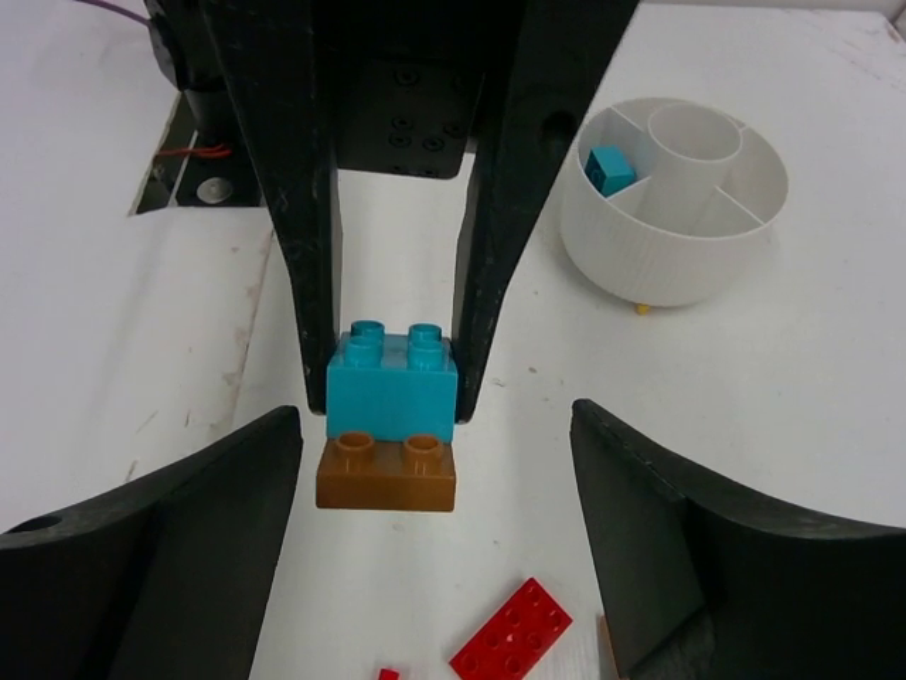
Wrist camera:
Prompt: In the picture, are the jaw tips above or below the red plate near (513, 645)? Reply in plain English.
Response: In the picture, the jaw tips are above the red plate near (513, 645).

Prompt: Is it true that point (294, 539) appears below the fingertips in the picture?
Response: Yes.

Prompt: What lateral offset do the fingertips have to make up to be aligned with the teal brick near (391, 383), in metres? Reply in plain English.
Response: With respect to the gripper tips, the lateral displacement of the teal brick near (391, 383) is 0.011 m left.

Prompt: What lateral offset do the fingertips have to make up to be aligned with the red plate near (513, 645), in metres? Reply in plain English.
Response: With respect to the gripper tips, the lateral displacement of the red plate near (513, 645) is 0.035 m right.

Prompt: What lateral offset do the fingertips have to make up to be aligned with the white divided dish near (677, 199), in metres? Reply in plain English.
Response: With respect to the gripper tips, the lateral displacement of the white divided dish near (677, 199) is 0.158 m right.

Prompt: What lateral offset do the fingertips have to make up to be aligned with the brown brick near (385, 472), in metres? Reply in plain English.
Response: With respect to the gripper tips, the lateral displacement of the brown brick near (385, 472) is 0.011 m left.

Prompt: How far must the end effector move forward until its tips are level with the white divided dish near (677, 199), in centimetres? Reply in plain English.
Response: The white divided dish near (677, 199) lies ahead of the gripper tips, along the gripper axis, by 23.9 cm.

